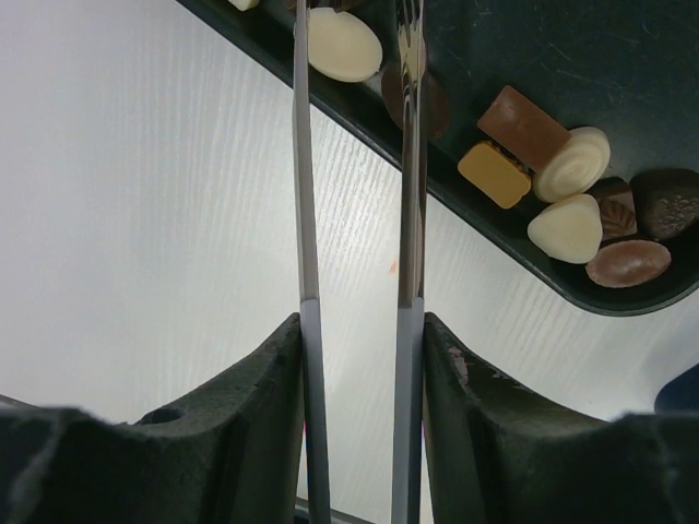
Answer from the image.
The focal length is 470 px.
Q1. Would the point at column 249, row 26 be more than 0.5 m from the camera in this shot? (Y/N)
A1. N

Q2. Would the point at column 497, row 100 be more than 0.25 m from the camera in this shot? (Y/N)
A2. N

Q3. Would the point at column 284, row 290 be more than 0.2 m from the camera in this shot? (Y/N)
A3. Y

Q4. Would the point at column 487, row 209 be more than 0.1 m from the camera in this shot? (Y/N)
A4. Y

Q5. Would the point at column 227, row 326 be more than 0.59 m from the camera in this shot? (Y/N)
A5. N

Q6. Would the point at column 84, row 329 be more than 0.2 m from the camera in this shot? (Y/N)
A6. Y

